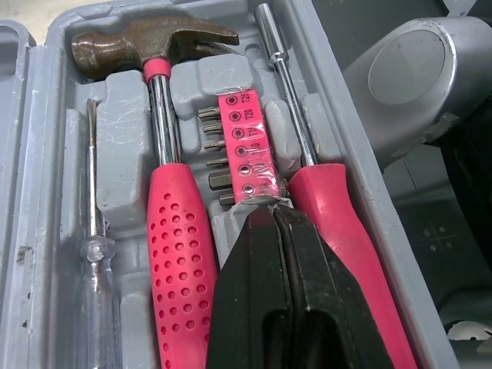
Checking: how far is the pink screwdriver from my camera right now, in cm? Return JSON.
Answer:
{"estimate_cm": 9.8}
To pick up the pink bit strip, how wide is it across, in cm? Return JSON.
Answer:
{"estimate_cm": 1.6}
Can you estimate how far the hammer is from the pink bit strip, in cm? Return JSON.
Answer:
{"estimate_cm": 3.6}
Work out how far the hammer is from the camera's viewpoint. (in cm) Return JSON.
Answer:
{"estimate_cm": 9.9}
